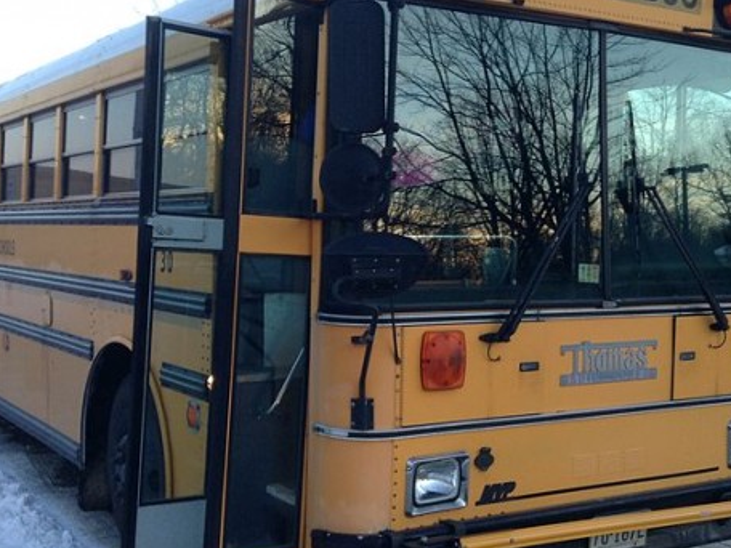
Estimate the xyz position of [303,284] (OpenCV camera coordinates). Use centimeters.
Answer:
(-22, 4, 363)

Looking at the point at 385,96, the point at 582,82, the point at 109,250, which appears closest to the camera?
the point at 385,96

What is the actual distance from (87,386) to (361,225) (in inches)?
96.6

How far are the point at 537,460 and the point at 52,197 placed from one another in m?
3.50

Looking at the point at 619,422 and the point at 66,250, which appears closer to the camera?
the point at 619,422

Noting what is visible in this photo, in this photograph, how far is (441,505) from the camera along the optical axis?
358 cm

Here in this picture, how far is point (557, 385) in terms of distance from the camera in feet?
12.6

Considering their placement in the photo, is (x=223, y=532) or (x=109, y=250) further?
(x=109, y=250)

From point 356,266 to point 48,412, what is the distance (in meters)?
3.50

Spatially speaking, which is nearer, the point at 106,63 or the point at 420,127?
the point at 420,127

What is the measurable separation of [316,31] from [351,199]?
0.69m

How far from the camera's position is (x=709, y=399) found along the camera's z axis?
4.25 m

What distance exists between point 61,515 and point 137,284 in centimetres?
264

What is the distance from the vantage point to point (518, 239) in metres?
3.80

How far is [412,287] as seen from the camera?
3554 mm

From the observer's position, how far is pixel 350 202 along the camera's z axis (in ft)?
10.7

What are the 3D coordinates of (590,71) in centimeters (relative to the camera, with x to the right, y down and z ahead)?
(86, -78, 394)

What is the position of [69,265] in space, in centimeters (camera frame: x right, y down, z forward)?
(-165, -5, 571)

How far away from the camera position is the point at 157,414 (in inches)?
169

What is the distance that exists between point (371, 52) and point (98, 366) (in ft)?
8.96

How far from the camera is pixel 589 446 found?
3924mm

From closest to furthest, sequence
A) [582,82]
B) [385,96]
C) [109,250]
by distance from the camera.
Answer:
[385,96], [582,82], [109,250]

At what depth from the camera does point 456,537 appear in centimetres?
352
